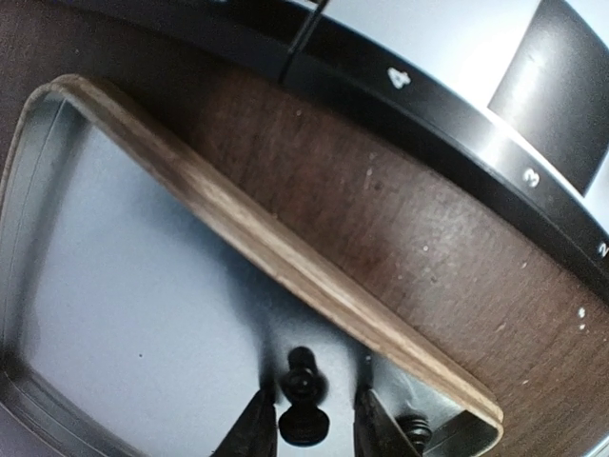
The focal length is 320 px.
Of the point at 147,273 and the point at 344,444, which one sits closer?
the point at 147,273

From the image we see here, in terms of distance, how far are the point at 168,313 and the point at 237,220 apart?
0.04 meters

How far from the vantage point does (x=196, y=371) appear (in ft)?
0.29

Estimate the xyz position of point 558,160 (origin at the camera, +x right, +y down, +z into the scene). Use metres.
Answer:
(0.048, -0.015, 0.049)

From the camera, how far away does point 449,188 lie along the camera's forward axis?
0.07 metres

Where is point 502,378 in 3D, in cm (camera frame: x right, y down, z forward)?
(6.5, 4.8, 9.0)

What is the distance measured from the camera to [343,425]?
96 millimetres

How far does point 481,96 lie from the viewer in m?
0.05

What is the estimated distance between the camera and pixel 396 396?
9.0cm

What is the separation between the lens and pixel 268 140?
0.07 meters

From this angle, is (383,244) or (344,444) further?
(344,444)

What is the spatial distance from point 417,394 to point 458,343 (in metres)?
0.02

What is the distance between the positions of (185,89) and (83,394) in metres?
0.13

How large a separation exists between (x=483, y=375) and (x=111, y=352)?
12.5 cm

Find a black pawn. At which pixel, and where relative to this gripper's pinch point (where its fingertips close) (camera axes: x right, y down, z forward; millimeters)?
(303, 419), offset (-4, -1, -11)

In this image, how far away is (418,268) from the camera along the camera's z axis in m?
0.07

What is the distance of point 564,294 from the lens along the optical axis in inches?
3.05
